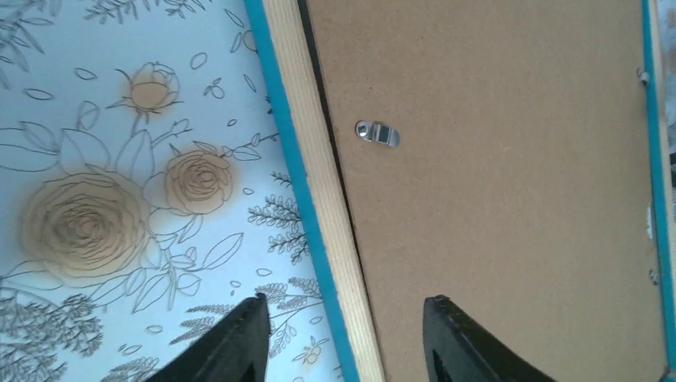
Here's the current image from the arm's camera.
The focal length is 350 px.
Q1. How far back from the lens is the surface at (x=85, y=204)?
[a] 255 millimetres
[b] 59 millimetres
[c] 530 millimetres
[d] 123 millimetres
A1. [d]

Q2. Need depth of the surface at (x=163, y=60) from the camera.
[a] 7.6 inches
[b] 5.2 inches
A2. [b]

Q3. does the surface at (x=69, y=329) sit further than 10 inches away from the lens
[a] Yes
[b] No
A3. [b]

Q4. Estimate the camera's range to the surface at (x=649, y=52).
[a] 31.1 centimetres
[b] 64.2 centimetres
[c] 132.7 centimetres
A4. [a]

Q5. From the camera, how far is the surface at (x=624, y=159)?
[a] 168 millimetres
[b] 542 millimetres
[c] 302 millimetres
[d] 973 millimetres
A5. [c]

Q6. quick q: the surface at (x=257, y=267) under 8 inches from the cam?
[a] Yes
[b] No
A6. [a]

